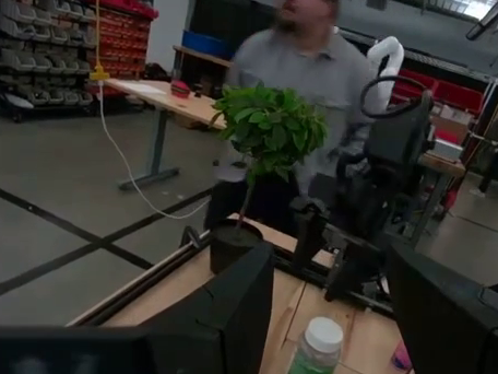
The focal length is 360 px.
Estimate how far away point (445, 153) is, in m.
2.30
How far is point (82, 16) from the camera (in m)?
3.40
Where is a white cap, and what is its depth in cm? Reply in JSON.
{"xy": [322, 334], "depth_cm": 47.0}
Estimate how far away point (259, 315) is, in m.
0.08
